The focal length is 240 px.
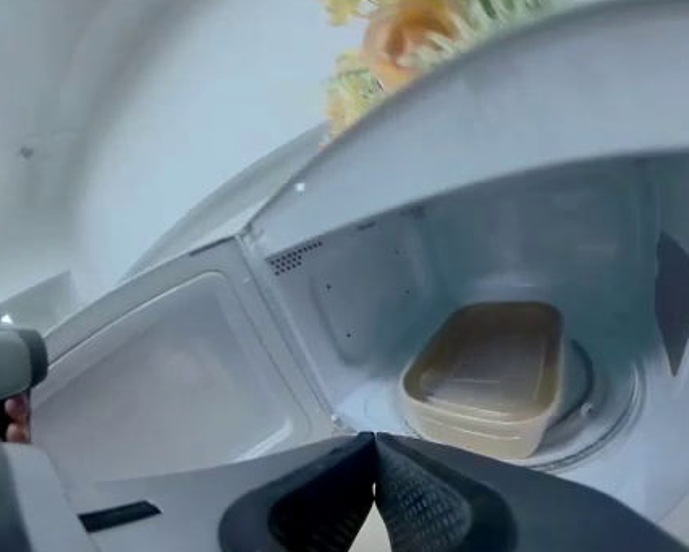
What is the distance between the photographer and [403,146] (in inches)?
2.83

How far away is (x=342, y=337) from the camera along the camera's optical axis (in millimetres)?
258

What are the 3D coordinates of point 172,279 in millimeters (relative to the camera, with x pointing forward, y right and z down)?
(181, -140, -1)

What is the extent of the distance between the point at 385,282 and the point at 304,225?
0.626 feet

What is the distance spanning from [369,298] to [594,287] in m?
0.28

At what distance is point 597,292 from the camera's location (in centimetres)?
20.3

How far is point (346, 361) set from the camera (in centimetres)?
25.9

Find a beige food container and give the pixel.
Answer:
(489, 371)

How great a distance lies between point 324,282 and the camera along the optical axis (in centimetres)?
24.9

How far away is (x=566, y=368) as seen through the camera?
16.0 cm

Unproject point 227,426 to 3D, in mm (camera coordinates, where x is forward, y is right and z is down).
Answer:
(194, -114, 136)

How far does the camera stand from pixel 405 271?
0.33 m

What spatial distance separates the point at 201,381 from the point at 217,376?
1.5cm

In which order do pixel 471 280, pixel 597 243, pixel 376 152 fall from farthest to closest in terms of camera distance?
pixel 471 280
pixel 597 243
pixel 376 152

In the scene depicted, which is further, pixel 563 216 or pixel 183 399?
pixel 563 216

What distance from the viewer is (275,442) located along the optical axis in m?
0.21

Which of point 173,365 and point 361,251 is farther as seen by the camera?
point 361,251

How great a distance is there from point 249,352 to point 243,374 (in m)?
0.02
